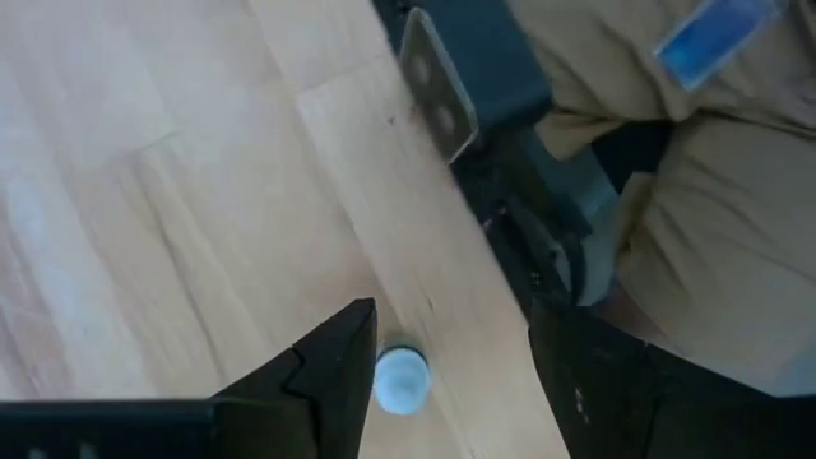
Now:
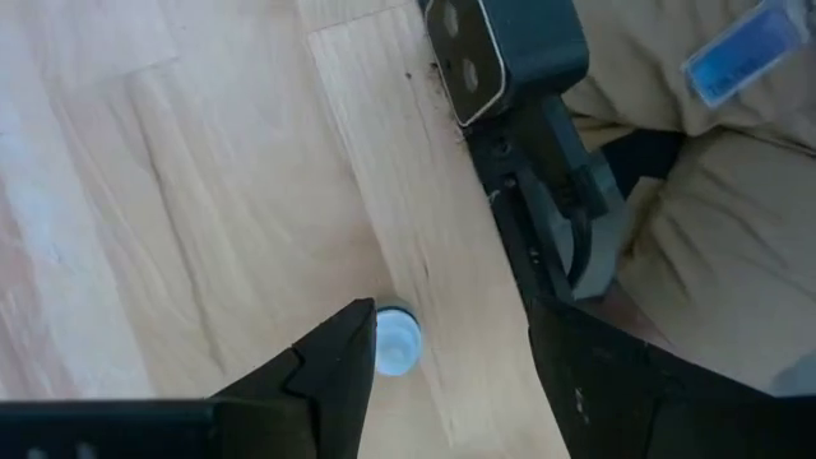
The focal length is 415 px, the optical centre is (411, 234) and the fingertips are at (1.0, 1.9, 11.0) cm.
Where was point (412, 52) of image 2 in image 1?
[392, 99]
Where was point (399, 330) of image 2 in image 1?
[406, 370]
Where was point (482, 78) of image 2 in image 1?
[456, 122]
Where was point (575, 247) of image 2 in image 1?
[572, 269]
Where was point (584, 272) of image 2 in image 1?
[584, 287]
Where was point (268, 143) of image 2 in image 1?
[265, 199]
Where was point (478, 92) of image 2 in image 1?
[455, 134]
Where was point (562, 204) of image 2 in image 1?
[552, 229]
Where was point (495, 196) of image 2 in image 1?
[488, 225]
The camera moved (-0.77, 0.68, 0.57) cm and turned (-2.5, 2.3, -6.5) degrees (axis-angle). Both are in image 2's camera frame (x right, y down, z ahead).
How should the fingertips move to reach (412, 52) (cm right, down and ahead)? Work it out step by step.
Same point in image 1: (392, 99)
Lens distortion: small
Without the rotation = (392, 99) rotated by (2.5, -2.3, 6.5) degrees = (392, 76)
Shift in y = 76 - 52 = 24 px
Pixels from centre = 76 - 234 = -158 px
Depth = (focal length · move down - pixels from centre · move ahead) / shift = (415 · 0.68 - (-158) · 0.57) / 24 = (282.2 - (-90.06)) / 24 = 372.26 / 24 = 15.5 cm
Right of the camera = (x - centre x) · depth / focal length = (412 - 411) · 15.5 / 415 = 0.0 cm
Down from the camera = (y - centre y) · depth / focal length = (52 - 234) · 15.5 / 415 = -6.8 cm
From the fingertips = (right, down, depth) - fingertips = (0.0, -6.8, 15.5) - (1.0, 1.9, 11.0) = (-1.0, -8.7, 4.5) cm
Between the fingers? no
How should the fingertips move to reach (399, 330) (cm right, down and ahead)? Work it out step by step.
Same point in image 1: (406, 370)
Lens distortion: small
Without the rotation = (406, 370) rotated by (2.5, -2.3, 6.5) degrees = (375, 348)
Shift in x = 375 - 399 = -24 px
Pixels from centre = 375 - 411 = -36 px
Depth = (focal length · move right - pixels from centre · move ahead) / shift = (415 · (-0.77) - (-36) · 0.57) / (-24) = (-319.55 - (-20.52)) / (-24) = -299.03 / (-24) = 12.5 cm
Right of the camera = (x - centre x) · depth / focal length = (399 - 411) · 12.5 / 415 = -0.4 cm
Down from the camera = (y - centre y) · depth / focal length = (330 - 234) · 12.5 / 415 = 2.9 cm
From the fingertips = (right, down, depth) - fingertips = (-0.4, 2.9, 12.5) - (1.0, 1.9, 11.0) = (-1.4, 1.0, 1.5) cm
Between the fingers? maybe
